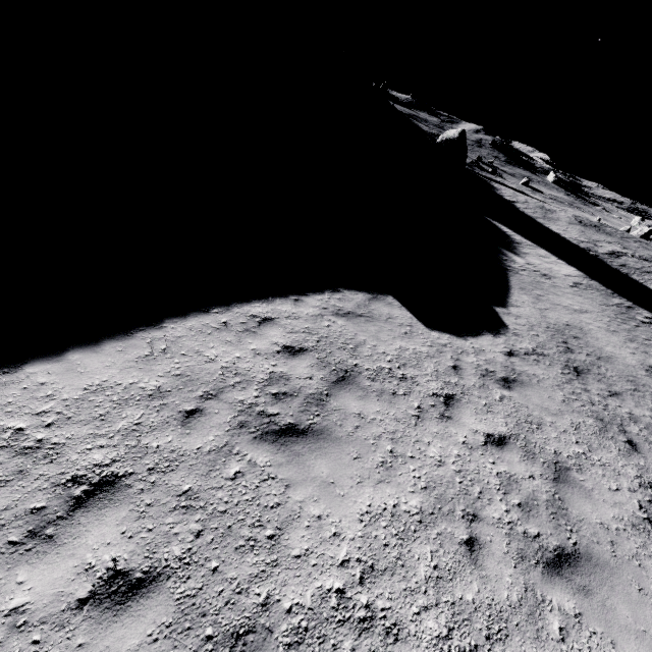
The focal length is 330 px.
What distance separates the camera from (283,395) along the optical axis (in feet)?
17.8

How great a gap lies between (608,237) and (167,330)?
3461 cm

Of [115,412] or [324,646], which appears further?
[115,412]

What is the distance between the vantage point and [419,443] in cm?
540

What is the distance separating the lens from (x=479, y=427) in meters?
6.16

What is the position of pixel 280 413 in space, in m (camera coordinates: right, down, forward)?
(-0.71, 1.37, 5.11)

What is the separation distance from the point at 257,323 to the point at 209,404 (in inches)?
92.8

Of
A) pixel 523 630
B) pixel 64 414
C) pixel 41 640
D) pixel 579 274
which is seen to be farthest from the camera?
pixel 579 274

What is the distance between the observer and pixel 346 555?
12.2 feet

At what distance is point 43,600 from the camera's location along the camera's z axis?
2.78 meters

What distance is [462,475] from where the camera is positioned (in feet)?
16.7

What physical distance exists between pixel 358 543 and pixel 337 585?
0.51 m

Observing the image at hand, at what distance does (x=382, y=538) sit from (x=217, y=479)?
2.15 metres

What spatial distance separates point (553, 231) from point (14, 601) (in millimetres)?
31032

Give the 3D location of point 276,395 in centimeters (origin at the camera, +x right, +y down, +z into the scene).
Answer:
(-81, 115, 538)

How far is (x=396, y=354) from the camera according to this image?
7.44m

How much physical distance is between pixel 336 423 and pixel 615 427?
7.12m

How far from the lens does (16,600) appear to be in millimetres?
2744

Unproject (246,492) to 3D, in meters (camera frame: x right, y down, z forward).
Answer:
(-0.98, 2.03, 3.98)

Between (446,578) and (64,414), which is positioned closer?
(446,578)

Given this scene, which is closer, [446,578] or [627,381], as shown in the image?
[446,578]

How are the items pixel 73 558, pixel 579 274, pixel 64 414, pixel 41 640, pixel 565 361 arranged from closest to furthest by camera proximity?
pixel 41 640 < pixel 73 558 < pixel 64 414 < pixel 565 361 < pixel 579 274

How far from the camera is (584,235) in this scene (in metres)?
25.6
